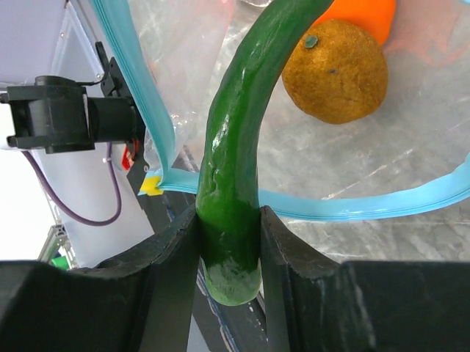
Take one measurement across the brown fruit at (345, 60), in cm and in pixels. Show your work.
Physical span ≈ 5.3 cm
Edge pixels: (317, 117), (362, 28)
Span in the image = sqrt((362 - 317)^2 + (117 - 28)^2) = 100 px
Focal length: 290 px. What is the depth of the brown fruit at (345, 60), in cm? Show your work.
Distance = focal length * physical span / span in the image = 290 * 5.3 / 100 = 15.4 cm
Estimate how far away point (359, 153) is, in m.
0.232
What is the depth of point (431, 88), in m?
0.195
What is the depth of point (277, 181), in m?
0.289
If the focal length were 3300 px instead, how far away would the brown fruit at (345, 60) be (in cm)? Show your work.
Distance = focal length * physical span / span in the image = 3300 * 5.3 / 100 = 174.9 cm
